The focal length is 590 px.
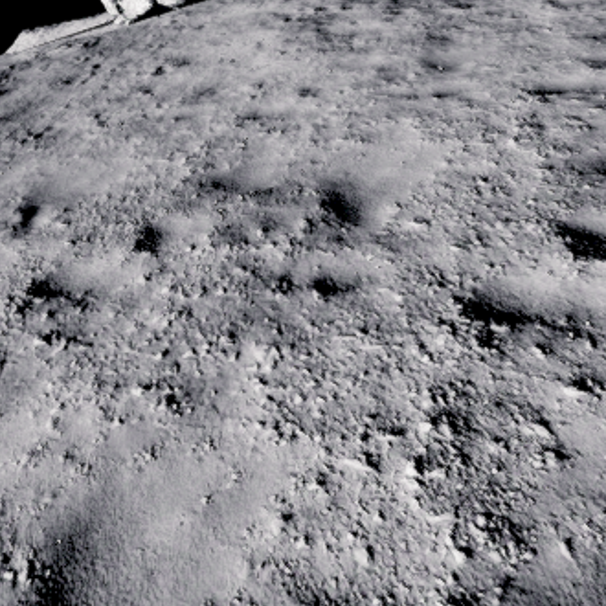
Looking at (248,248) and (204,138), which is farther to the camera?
(204,138)

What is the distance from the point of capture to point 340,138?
7.12m

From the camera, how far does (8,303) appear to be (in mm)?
5799

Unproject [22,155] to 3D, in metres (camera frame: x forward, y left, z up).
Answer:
(9.72, 4.15, 2.23)

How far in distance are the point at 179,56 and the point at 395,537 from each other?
13.0 m

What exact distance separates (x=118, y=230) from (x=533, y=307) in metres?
4.45

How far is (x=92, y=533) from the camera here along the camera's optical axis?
3.42 meters

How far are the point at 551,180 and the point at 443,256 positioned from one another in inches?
55.5

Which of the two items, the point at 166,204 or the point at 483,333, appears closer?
the point at 483,333

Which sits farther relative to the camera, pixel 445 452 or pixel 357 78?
pixel 357 78

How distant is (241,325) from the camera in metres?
4.55

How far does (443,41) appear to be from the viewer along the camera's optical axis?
9.56m

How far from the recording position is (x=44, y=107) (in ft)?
40.1

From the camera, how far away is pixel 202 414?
3.93 metres

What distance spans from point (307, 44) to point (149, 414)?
9.53m

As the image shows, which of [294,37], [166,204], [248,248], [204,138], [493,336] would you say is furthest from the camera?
[294,37]

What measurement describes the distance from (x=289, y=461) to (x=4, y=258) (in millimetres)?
4631

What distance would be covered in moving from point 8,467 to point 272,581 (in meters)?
2.08

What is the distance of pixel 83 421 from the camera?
419cm

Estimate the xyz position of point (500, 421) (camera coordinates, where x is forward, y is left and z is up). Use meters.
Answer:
(3.20, -1.13, -0.67)

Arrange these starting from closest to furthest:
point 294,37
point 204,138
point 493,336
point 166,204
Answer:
point 493,336 → point 166,204 → point 204,138 → point 294,37

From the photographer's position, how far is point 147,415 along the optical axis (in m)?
4.06

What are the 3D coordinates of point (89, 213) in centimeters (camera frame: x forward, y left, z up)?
(712, 235, 100)
